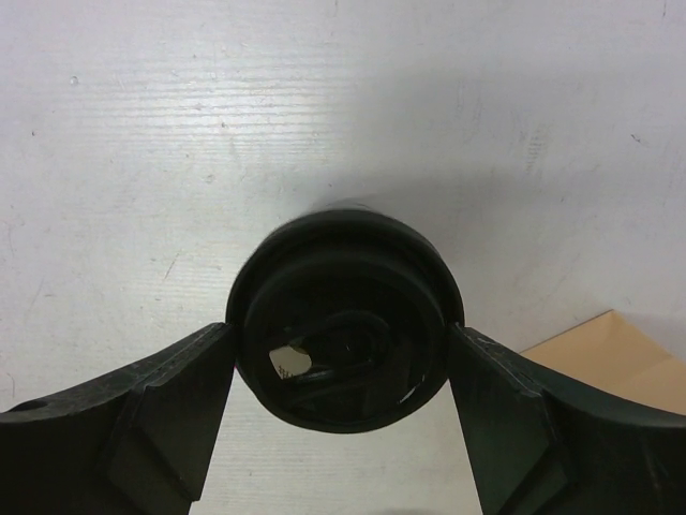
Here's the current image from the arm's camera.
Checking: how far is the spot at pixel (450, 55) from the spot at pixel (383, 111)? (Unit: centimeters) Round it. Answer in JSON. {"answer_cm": 4}
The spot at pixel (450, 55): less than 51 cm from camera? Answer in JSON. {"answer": true}
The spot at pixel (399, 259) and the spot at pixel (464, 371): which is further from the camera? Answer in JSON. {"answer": "spot at pixel (399, 259)"}
